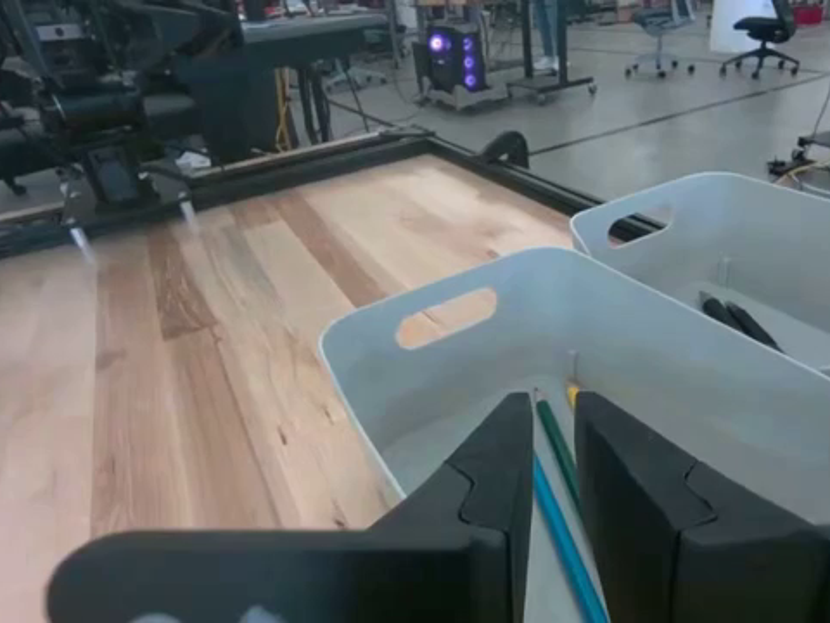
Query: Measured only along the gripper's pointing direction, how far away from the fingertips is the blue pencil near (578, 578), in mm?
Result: 74
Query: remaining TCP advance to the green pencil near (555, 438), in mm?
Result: 152
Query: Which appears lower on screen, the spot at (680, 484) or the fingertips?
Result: the spot at (680, 484)
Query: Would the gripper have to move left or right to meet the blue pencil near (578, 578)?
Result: right
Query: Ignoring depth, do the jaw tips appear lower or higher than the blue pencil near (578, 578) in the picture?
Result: higher
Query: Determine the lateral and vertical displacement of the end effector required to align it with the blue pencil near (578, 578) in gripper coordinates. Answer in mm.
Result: 21 right, then 120 down
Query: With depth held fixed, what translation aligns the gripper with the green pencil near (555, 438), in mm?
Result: 19 right, then 106 down
